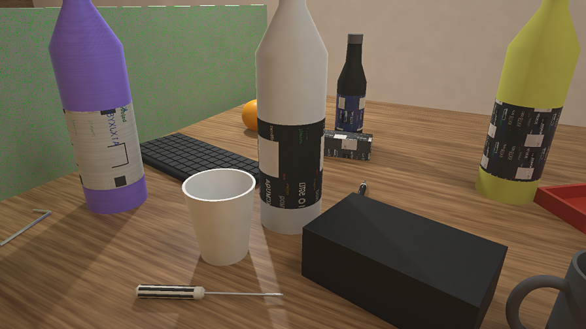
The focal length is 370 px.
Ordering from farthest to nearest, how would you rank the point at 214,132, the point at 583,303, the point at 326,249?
1. the point at 214,132
2. the point at 326,249
3. the point at 583,303

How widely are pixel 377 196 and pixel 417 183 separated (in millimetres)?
93

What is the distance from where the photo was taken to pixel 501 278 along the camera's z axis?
0.43m

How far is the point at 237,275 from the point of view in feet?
1.40

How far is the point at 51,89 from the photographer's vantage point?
26.22 inches

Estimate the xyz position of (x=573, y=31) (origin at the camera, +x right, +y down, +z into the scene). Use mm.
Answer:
(376, -178, 496)

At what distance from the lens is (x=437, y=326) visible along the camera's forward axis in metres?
0.33

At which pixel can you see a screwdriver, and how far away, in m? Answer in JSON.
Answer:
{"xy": [185, 292], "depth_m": 0.386}

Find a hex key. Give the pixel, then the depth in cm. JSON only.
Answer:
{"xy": [29, 226], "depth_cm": 50.9}

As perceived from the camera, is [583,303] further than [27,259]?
No

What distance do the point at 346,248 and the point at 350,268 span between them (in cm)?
2.3

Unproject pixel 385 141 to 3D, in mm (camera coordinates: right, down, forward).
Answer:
(208, -51, 836)

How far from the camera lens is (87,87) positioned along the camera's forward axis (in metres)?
0.47

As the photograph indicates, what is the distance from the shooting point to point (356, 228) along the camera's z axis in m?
0.40

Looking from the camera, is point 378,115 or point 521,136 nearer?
point 521,136

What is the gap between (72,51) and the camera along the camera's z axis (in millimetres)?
452

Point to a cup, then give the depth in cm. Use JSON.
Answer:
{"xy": [221, 217], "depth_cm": 40.4}

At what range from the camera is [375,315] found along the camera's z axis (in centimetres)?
37.3

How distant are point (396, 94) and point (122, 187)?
100.54 inches

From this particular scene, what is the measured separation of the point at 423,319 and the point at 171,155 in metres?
0.54

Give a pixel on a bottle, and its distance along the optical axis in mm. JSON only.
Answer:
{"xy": [351, 89], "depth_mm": 741}
